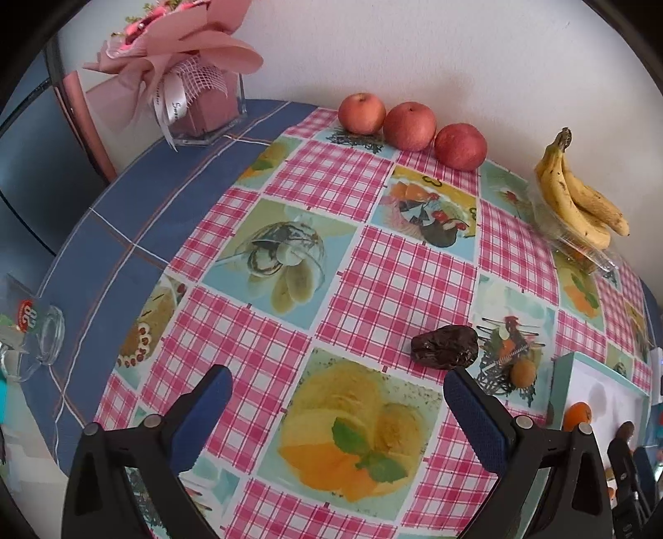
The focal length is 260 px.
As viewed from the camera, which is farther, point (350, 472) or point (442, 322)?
point (442, 322)

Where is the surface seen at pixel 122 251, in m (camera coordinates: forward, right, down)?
(0.232, -0.266, -0.051)

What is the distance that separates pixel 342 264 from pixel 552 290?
0.835ft

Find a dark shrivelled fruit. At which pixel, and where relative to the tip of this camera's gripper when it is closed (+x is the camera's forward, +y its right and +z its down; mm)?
(446, 353), offset (44, 83, 11)

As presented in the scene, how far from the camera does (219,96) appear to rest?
0.278 metres

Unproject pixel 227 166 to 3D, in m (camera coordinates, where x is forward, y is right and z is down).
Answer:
(0.294, -0.148, -0.171)

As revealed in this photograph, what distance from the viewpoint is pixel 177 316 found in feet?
0.663

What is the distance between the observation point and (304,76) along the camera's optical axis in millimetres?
339

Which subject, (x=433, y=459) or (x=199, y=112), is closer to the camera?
(x=433, y=459)

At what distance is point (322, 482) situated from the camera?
0.495 ft

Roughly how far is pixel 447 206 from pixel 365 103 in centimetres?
19.2

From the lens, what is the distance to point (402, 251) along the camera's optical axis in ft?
0.781

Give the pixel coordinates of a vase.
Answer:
[187, 83]

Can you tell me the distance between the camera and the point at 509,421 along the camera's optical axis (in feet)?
0.201

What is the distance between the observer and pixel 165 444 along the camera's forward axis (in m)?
0.053

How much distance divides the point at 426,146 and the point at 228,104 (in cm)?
33.2

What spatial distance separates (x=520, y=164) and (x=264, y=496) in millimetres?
555

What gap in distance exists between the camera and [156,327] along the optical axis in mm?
196

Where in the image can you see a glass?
(39, 332)

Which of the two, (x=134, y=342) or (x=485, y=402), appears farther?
(x=134, y=342)
